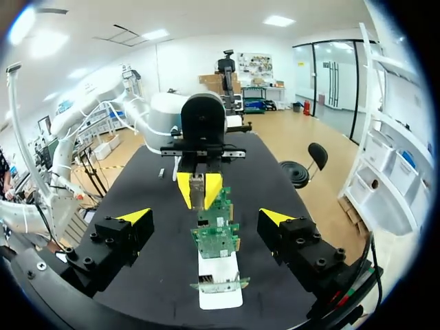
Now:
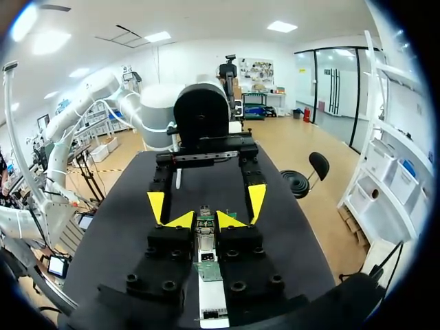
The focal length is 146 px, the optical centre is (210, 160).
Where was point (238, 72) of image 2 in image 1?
[237, 67]
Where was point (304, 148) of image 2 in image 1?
[303, 139]
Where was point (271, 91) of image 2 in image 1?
[270, 84]
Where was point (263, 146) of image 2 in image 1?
[263, 139]
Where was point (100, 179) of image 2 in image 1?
[103, 175]
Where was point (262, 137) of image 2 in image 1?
[262, 129]
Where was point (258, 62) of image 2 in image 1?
[257, 56]
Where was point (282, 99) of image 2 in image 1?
[282, 92]
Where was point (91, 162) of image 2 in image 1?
[94, 160]
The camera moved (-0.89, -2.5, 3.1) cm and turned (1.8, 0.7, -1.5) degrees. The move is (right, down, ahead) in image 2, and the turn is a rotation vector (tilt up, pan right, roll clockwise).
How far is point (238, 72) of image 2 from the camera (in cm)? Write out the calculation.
Match in image 1: (237, 67)
Lens distortion: too large to triangulate
Estimated depth ≈ 333.0 cm
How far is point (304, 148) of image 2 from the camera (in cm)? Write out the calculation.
Match in image 1: (303, 139)
Lens distortion: too large to triangulate
Estimated depth ≈ 217.4 cm
